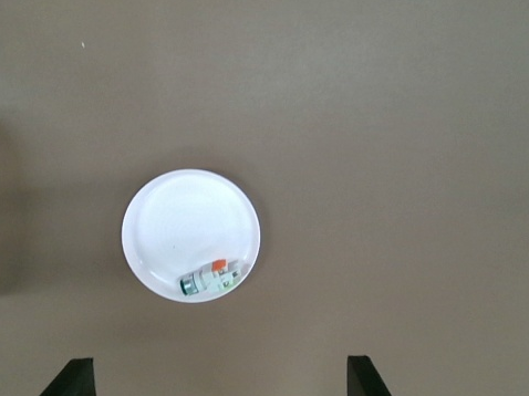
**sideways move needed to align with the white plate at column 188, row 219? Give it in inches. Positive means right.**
-2.7

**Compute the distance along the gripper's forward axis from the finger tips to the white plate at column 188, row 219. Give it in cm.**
42.3

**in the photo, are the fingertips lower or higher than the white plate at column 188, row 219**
lower

